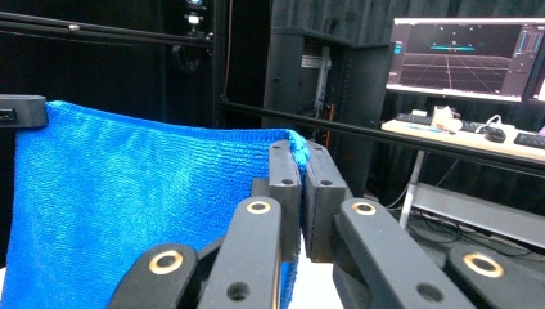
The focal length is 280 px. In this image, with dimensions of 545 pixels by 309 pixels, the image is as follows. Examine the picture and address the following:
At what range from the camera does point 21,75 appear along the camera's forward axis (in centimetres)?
92.9

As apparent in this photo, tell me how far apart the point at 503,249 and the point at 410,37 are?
134.9 cm

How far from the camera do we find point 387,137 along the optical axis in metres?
1.047

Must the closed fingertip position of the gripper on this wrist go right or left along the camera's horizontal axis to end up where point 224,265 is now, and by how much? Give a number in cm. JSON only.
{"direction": "left", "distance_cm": 1.8}

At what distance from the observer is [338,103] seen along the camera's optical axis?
2.028 meters

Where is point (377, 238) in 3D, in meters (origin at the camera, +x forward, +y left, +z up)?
(0.061, -0.023, -0.018)

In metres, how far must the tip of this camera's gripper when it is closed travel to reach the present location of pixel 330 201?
0.034

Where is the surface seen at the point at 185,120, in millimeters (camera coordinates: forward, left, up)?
(1498, 463, 181)

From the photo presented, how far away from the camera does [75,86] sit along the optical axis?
106.3 cm

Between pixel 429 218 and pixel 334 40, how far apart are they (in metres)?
1.360

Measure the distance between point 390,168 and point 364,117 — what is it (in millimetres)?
511

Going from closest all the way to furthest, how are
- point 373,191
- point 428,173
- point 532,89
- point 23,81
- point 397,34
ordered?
point 23,81, point 532,89, point 397,34, point 428,173, point 373,191

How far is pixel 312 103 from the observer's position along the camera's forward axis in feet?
6.978

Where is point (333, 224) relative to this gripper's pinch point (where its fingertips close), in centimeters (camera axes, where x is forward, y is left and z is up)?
(-3.2, -0.9, -1.4)

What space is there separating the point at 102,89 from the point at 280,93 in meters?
0.914

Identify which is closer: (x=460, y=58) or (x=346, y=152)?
(x=460, y=58)

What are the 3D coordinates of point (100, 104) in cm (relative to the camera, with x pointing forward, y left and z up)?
(116.4, 71.8, 20.6)

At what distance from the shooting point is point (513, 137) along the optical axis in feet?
3.738

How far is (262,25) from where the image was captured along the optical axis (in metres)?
1.372

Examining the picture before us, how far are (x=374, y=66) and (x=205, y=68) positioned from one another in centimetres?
93.8

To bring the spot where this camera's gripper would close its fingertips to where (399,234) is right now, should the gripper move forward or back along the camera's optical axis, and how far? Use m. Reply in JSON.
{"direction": "back", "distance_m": 0.050}

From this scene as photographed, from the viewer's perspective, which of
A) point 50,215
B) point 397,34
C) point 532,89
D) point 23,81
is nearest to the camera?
point 50,215

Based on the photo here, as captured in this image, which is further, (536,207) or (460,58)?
(536,207)

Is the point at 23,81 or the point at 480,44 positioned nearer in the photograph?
the point at 23,81

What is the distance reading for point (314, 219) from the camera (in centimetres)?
8.2

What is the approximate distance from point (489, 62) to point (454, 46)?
0.534 ft

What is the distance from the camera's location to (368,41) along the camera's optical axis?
192.8cm
